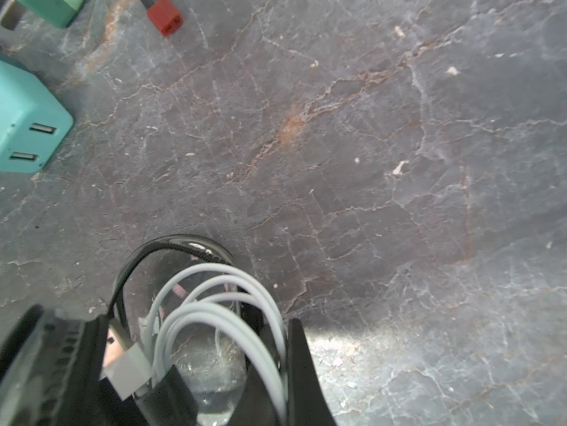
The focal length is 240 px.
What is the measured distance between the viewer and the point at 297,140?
0.120 meters

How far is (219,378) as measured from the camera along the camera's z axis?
0.431 feet

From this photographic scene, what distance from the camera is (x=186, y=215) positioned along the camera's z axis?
12.8cm

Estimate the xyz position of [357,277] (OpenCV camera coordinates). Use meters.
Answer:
(0.037, 0.030, 0.121)

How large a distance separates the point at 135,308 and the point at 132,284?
0.043ft

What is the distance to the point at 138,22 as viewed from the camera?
12.4 cm

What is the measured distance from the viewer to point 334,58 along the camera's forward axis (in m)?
0.116

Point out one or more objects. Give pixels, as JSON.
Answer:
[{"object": "white USB plug", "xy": [127, 365]}, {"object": "white cable", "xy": [208, 305]}]

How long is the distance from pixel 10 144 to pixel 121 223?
0.194 feet

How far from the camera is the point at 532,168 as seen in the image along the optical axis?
4.33 inches

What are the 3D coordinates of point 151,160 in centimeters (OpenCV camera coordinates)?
(-7.3, -2.7, 12.8)

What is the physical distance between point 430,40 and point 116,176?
17.3 cm

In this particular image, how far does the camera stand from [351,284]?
121mm

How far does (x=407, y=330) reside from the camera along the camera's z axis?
4.72 inches

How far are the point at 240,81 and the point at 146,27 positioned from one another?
60 mm
